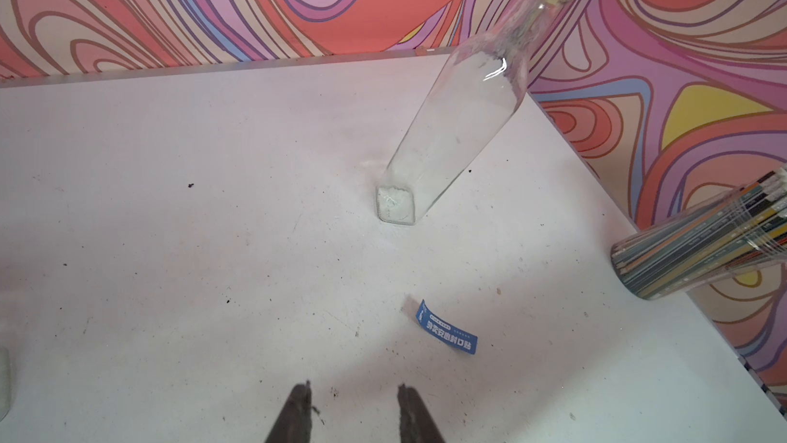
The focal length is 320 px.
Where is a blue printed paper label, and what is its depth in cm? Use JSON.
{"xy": [446, 327], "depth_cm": 34.5}
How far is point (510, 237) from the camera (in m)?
0.435
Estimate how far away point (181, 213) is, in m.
0.326
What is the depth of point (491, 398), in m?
0.327
